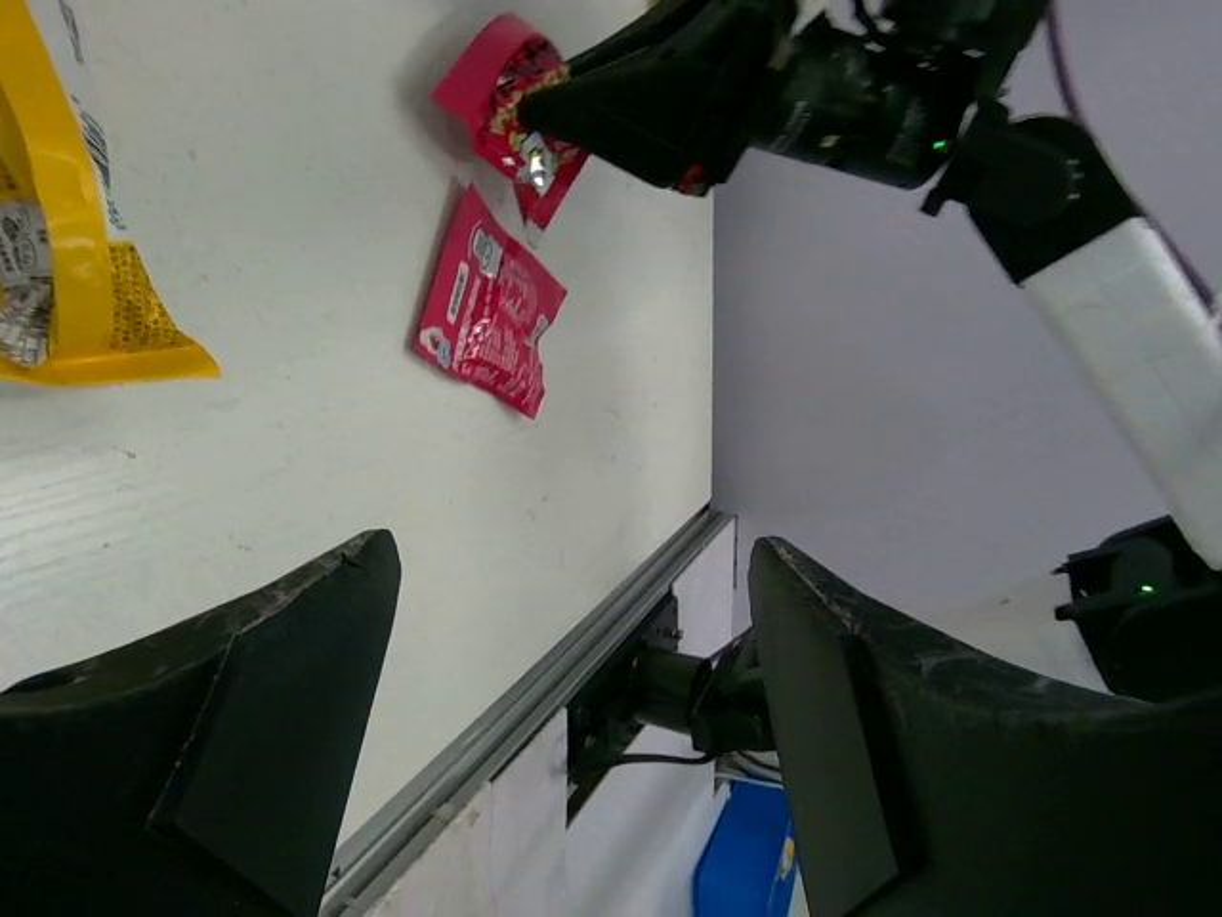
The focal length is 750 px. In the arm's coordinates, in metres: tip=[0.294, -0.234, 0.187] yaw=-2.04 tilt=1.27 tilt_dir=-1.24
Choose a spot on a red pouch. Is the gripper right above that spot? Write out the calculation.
Red pouch: pixel (493, 300)
Going straight down, the gripper lands at: (68, 493)
Gap right in the image ≈ 0.209 m
Gap up in the image ≈ 0.071 m
Image right, in the arm's axes = (cos(yaw), sin(yaw)) = (cos(-2.04), sin(-2.04)) = (-0.452, -0.892)
Image up, in the arm's axes = (-sin(yaw), cos(yaw)) = (0.892, -0.452)
Move = gap right × image right + gap up × image up = 0.209 × (-0.452, -0.892) + 0.071 × (0.892, -0.452) = (-0.031, -0.219) m
New position = tip + move = (0.294, -0.234) + (-0.031, -0.219) = (0.263, -0.453) m
Length of the move = √((-0.031)² + (-0.219)²) = 0.221 m
Lined up (within 0.02 m)? 0.221 ≥ 0.02, so no
